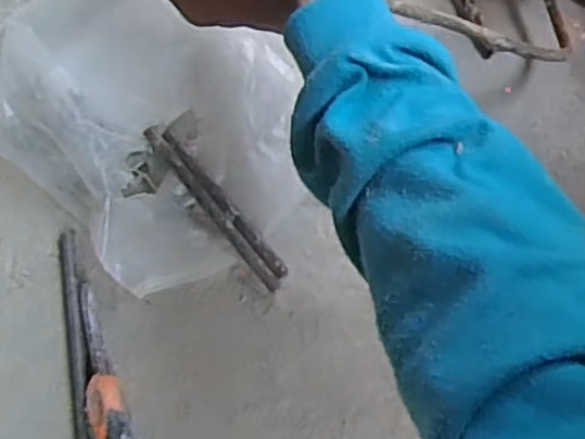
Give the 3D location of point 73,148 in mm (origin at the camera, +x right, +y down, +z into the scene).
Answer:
(-123, -40, 426)

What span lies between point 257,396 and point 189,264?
0.08 meters

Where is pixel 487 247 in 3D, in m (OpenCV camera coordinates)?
(0.064, 0.009, 0.252)

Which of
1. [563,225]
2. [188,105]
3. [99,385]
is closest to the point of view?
[563,225]

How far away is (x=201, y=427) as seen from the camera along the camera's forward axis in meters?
0.42

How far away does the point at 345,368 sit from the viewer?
43.5 cm

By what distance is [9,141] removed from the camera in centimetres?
42.5

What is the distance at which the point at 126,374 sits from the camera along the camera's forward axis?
16.60 inches

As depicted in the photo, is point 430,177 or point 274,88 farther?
point 274,88

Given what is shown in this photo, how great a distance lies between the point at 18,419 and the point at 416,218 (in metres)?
0.28

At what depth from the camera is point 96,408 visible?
0.41 metres

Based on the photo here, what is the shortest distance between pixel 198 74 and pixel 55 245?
0.13 meters

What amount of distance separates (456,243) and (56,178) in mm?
262

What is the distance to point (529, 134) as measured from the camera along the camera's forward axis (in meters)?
0.47

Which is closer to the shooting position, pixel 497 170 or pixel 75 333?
pixel 497 170

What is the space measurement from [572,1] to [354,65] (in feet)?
0.82

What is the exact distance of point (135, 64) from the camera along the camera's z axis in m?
0.45

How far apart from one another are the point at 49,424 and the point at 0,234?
11.3cm

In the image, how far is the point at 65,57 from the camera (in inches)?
17.47

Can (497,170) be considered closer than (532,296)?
No

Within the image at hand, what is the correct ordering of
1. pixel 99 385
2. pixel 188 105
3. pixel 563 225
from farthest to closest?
pixel 188 105 → pixel 99 385 → pixel 563 225

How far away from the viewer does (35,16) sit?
43.8cm

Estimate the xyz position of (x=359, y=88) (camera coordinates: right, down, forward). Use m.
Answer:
(0.027, -0.052, 0.301)
